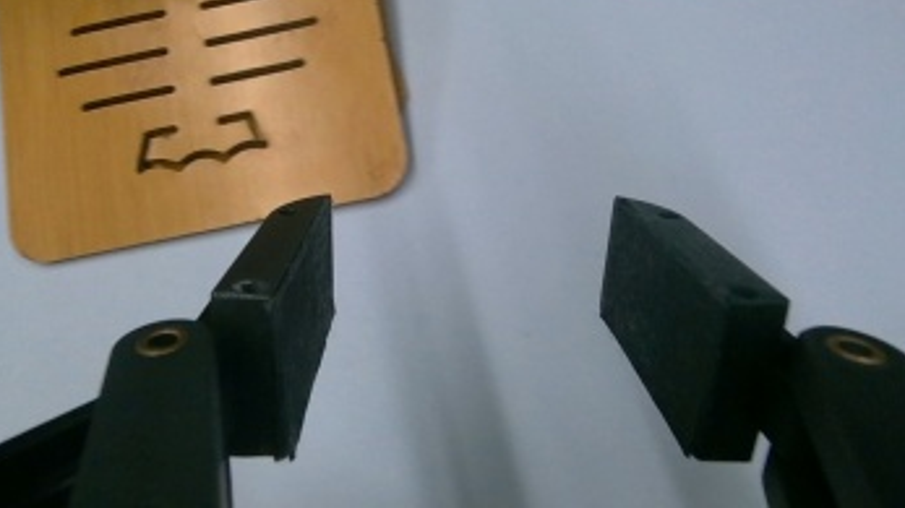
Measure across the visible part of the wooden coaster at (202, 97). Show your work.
Physical size ≈ 14.1 cm
Edge pixels: (2, 86), (381, 26)
Size in the image = √((381 - 2)² + (86 - 26)²) = 384 px
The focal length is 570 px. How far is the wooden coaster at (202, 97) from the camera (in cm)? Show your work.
Distance = focal length · physical size / size in the image = 570 · 14.1 / 384 = 20.9 cm
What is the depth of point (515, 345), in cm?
17.1
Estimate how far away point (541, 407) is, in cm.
16.3
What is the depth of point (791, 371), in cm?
6.8
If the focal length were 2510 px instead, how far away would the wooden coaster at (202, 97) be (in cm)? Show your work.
Distance = focal length · physical size / size in the image = 2510 · 14.1 / 384 = 92.2 cm
